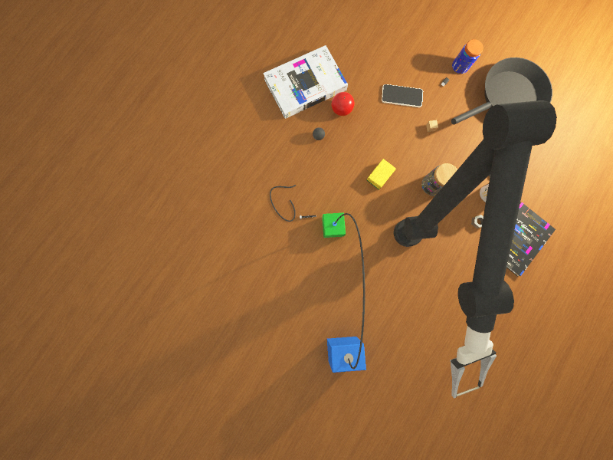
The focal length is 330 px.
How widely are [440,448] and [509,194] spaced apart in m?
0.87

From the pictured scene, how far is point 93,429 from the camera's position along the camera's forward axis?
3.287 ft

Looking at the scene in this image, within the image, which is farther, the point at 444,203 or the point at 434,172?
the point at 434,172

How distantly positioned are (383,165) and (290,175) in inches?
12.54

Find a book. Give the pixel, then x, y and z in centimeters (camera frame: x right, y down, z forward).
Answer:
(527, 239), at (74.2, 3.2, 111.3)

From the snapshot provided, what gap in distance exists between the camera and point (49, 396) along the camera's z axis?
39.85 inches

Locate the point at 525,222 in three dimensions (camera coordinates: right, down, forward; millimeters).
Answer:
(740, -25, 1122)

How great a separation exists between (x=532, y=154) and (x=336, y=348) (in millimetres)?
963

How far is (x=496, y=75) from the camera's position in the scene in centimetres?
121.2

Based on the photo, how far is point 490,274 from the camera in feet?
2.05

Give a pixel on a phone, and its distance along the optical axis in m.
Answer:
(402, 96), 1.185 m

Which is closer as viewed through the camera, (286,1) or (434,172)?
(434,172)

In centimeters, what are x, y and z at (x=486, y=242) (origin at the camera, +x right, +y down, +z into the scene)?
(33.2, 2.3, 61.3)

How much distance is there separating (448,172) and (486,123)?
1.609 ft

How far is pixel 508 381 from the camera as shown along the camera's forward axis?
105.6cm

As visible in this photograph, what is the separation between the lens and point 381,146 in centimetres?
116.3

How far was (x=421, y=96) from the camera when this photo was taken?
46.74 inches

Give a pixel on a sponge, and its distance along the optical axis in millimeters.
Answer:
(381, 174), 1114 millimeters

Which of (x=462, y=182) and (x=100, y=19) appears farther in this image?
(x=100, y=19)

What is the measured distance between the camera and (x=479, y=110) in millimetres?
1135
